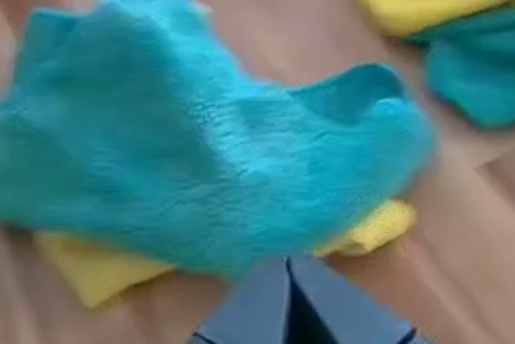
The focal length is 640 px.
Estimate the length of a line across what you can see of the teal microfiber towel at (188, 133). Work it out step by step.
Real size ~ 20.1 cm
Edges: (11, 87), (400, 189)
Size in the image = sqrt((400 - 11)**2 + (189 - 87)**2) = 402 px
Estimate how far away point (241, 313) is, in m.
0.081
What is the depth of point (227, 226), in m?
0.263
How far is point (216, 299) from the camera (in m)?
0.296
